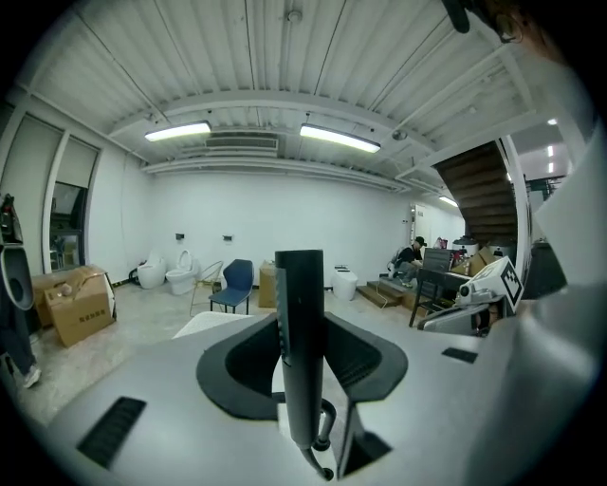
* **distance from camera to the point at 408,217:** 11 feet
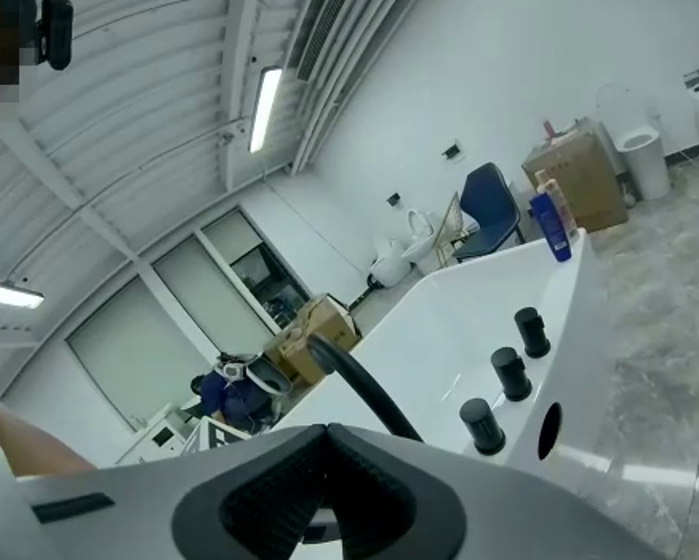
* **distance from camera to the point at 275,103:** 8 feet
